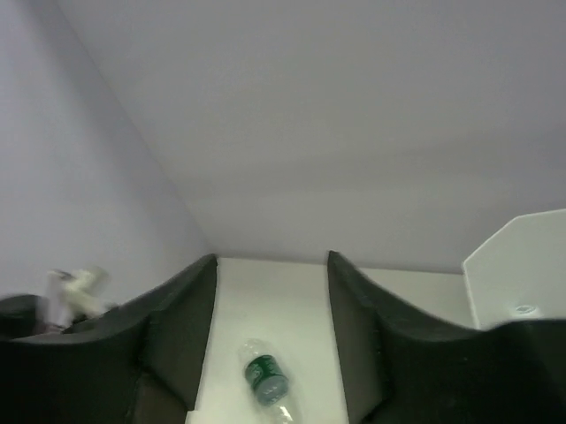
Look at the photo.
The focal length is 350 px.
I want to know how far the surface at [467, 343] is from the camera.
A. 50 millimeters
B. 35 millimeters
B
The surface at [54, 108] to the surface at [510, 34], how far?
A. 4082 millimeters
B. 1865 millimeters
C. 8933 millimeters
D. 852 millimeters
D
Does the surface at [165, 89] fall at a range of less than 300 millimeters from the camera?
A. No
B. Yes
A
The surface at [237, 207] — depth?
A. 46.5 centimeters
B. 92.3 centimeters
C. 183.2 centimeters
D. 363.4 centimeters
B
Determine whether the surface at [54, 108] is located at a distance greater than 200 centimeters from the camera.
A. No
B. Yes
A
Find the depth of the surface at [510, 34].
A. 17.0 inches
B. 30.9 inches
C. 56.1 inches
A
